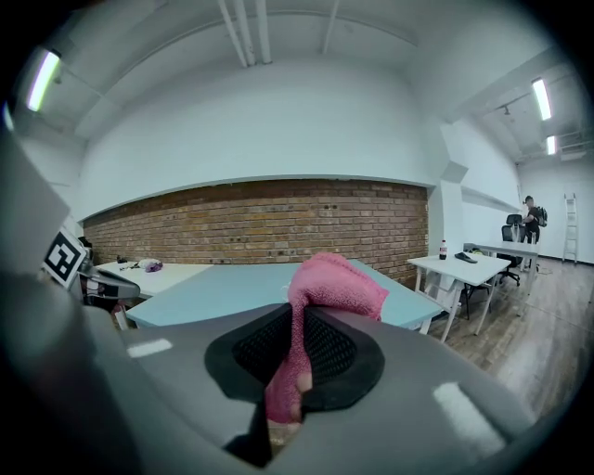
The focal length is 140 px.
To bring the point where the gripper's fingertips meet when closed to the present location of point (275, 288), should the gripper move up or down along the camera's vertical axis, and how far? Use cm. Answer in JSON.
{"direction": "down", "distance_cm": 20.0}

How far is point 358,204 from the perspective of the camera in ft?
3.573

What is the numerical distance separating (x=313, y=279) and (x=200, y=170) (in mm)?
1245

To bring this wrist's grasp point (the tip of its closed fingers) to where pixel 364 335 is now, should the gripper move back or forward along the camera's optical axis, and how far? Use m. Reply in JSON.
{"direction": "back", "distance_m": 0.048}

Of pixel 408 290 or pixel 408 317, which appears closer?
pixel 408 317

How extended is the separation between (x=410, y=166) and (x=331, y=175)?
744 mm

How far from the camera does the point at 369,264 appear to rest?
1118mm

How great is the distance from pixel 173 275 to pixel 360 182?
160.1 cm

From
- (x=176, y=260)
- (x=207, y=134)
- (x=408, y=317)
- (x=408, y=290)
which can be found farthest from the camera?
(x=176, y=260)

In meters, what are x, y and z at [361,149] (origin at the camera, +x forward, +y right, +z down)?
(0.934, 0.478, -0.666)

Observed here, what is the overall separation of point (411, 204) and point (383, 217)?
14.11 inches

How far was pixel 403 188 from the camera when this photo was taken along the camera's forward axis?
42.97 inches

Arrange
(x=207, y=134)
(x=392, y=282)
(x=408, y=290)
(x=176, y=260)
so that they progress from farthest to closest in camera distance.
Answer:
(x=176, y=260) → (x=207, y=134) → (x=392, y=282) → (x=408, y=290)

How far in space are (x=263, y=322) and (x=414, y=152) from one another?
1.597 m

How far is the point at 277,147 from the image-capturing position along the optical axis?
0.913 metres

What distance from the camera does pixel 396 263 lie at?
1.128 meters

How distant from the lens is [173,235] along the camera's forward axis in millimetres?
1044

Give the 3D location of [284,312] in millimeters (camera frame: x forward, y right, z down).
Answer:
(89, -10, 52)

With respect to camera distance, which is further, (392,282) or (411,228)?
(411,228)

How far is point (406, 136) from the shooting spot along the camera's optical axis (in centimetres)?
93.7

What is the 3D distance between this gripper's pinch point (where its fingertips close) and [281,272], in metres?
0.806

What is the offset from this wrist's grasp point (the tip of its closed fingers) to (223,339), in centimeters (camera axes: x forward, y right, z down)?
(-5.7, -2.7, -0.7)

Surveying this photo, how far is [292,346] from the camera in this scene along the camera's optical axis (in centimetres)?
9.7

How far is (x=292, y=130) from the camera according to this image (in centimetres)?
90.6

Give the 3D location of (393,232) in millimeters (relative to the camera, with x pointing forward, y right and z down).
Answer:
(1112, 830, -30)

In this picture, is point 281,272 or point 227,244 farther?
point 227,244

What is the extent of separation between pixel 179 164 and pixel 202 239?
67.8cm
